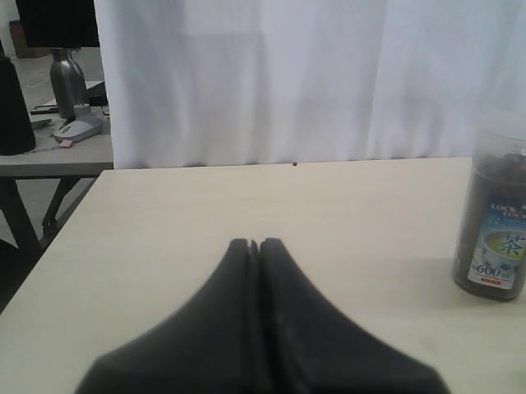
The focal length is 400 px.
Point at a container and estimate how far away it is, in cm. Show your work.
Location: (490, 267)
Edge pixels: (486, 296), (507, 112)
Apparent size = √((507 − 486)² + (296 − 112)²) = 185 px
True size ≈ 17.7 cm
Depth = focal length × true size / apparent size = 400 × 17.7 / 185 = 38.3 cm
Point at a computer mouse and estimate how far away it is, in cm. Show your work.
Location: (85, 127)
Edge pixels: (56, 139), (102, 119)
Apparent size = √((102 − 56)² + (139 − 119)²) = 50 px
True size ≈ 11.7 cm
Depth = focal length × true size / apparent size = 400 × 11.7 / 50 = 93.6 cm
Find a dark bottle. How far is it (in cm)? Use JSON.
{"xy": [17, 137], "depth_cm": 80.7}
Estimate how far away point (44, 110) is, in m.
1.066
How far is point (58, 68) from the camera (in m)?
0.949
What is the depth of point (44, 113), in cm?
105.4
